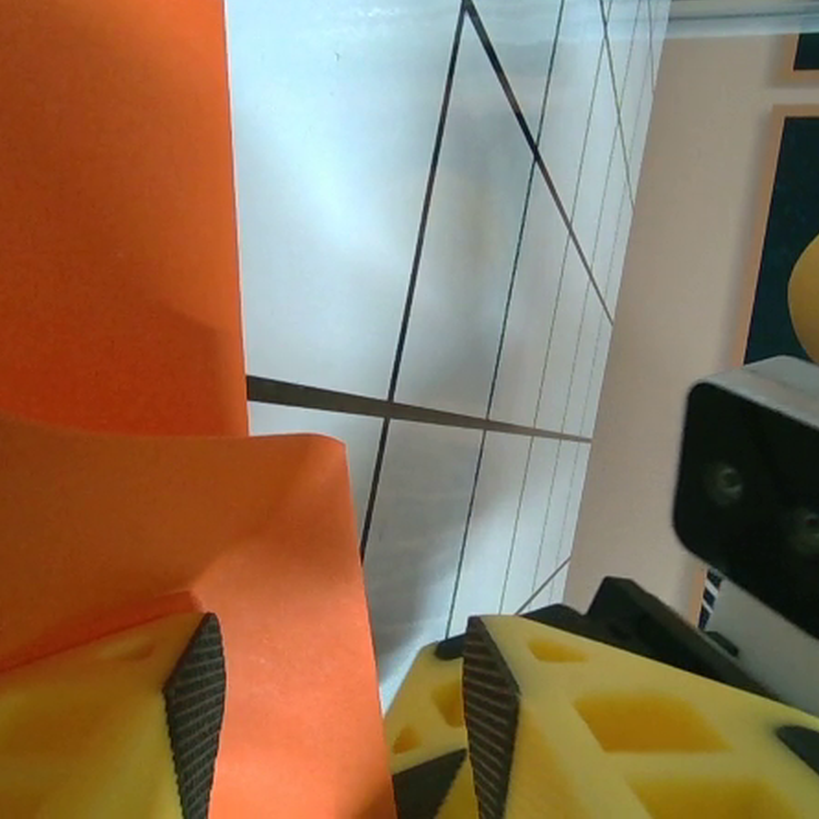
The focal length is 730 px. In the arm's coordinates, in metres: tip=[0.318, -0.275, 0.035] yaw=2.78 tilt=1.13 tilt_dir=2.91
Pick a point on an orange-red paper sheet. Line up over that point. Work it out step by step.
Orange-red paper sheet: at (6, 468)
Spot straight below the gripper: (264, 621)
Gap right in the picture ≈ -0.026 m
Gap up in the picture ≈ 0.033 m
Picture right, in the arm's axes = (cos(yaw), sin(yaw)) = (cos(2.78), sin(2.78)) = (-0.935, 0.354)
Picture up, in the arm's axes = (-sin(yaw), cos(yaw)) = (-0.354, -0.935)
Move = gap right · picture right + gap up · picture up = -0.026 · (-0.935, 0.354) + 0.033 · (-0.354, -0.935) = (0.013, -0.040) m
New position = tip + move = (0.318, -0.275) + (0.013, -0.040) = (0.331, -0.315) m
Length of the move = √(0.013² + (-0.040)²) = 0.042 m
Lined up before the move (within 0.02 m)? 0.042 ≥ 0.02, so no
